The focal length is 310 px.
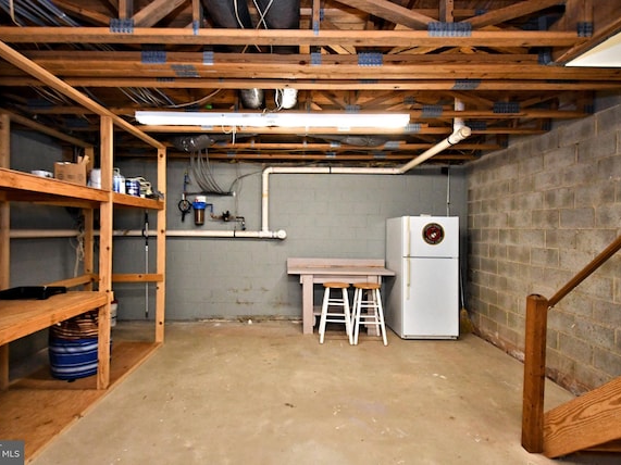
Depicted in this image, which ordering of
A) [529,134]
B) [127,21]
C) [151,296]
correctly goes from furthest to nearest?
1. [151,296]
2. [529,134]
3. [127,21]

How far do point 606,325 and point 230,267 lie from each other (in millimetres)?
3795

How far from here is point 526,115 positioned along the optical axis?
2.60m

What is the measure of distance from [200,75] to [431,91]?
6.20 ft

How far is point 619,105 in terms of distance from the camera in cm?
238

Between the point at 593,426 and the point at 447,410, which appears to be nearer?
the point at 593,426

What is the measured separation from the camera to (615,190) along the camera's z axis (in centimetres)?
240

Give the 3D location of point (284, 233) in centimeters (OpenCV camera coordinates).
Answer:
(-36, 1, 423)

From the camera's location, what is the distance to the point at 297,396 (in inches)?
94.6

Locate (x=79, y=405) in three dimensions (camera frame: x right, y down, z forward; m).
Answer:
(-1.64, 1.23, 2.14)

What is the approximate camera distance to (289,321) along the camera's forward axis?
4.28 m

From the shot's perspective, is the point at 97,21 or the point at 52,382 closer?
the point at 97,21

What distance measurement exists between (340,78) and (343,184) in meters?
2.35

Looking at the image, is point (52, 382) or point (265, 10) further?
point (52, 382)

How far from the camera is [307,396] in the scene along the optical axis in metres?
2.41

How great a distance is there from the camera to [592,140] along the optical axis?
2576mm

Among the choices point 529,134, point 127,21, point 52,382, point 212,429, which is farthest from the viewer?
point 529,134

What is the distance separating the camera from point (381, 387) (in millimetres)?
2581

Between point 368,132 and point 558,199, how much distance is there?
1779 mm

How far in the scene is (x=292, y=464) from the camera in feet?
5.61

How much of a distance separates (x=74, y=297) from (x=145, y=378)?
907mm

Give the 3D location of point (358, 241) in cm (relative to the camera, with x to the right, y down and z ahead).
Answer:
(66, 13, 441)

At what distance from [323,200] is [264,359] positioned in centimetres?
224
